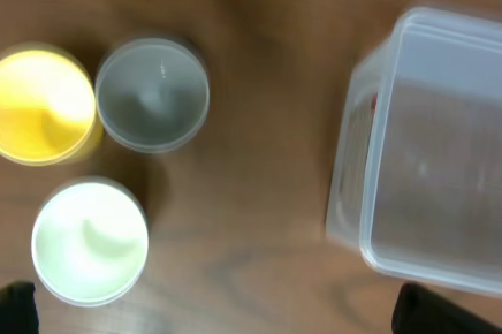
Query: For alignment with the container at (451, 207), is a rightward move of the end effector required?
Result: Yes
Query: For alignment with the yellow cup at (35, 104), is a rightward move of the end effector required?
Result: No
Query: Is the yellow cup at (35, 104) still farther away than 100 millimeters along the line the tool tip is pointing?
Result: Yes
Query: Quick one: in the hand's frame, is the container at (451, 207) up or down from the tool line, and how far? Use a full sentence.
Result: The up/down move of the end effector in its own frame that lines it up with the container at (451, 207) is 4.5 inches down.
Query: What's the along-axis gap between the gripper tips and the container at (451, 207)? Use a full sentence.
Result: Moving straight along its axis, the tool tip reaches the level of the container at (451, 207) after 9.2 inches.
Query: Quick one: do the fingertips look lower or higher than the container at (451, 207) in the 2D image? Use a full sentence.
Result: The fingertips are lower in the 2D image.
